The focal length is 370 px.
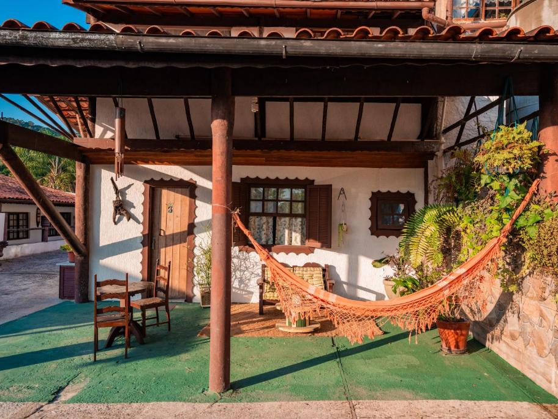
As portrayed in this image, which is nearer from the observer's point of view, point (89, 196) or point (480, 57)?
point (480, 57)

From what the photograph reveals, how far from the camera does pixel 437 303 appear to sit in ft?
10.7

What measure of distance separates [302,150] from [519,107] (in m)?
3.39

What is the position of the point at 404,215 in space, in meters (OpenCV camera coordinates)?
(2.14, 0.10, 6.20)

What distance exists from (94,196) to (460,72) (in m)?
5.88

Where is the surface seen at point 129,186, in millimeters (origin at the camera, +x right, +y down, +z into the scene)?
(-2616, -397, 6456)

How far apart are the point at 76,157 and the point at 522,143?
19.9ft

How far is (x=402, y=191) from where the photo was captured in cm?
621

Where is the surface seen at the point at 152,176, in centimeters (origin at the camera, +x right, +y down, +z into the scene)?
(-222, -58, 645)

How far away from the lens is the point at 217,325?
3236mm

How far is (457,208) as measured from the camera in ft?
14.7

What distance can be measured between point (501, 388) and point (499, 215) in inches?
61.4

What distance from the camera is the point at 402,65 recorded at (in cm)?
345

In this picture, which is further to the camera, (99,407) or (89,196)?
(89,196)

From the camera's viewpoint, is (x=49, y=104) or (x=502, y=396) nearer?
(x=502, y=396)

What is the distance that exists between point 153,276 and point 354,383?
14.3 ft

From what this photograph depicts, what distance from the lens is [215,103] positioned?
130 inches

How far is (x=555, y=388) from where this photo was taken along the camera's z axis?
308 centimetres

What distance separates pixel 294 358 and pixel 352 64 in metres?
3.05

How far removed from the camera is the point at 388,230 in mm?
6203

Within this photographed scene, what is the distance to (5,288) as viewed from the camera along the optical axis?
26.5 ft
